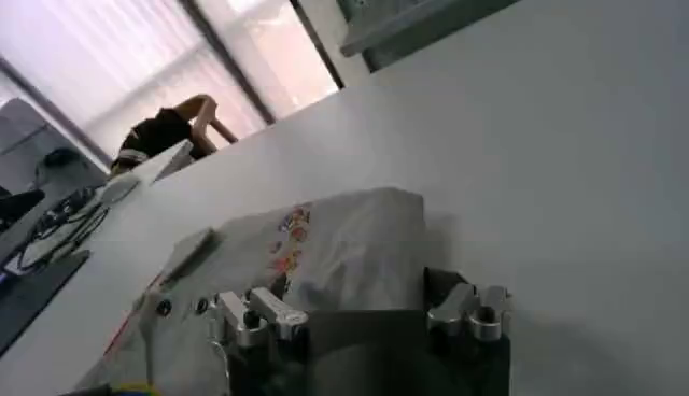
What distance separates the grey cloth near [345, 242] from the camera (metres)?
about 0.234 metres
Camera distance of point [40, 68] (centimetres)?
about 202.0 centimetres
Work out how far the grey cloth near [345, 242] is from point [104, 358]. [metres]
about 0.249 metres
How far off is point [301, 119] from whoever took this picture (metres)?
about 0.573 metres
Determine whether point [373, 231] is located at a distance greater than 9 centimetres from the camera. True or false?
true
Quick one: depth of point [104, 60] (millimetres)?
about 1925 millimetres
